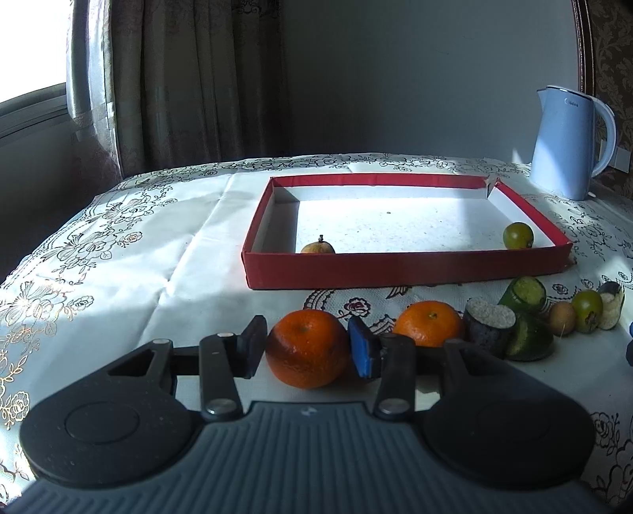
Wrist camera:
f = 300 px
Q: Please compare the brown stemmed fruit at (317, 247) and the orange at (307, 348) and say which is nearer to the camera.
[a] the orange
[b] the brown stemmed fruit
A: a
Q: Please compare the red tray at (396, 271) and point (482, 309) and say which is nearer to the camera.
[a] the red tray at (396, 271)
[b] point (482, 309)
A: b
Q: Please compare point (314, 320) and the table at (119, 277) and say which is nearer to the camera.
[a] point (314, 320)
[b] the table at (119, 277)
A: a
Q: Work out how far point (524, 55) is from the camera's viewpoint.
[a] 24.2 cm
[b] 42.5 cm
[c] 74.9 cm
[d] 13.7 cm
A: c
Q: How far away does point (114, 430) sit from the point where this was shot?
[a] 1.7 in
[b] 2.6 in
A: a
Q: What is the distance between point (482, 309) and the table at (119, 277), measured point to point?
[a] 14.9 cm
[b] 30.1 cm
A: b
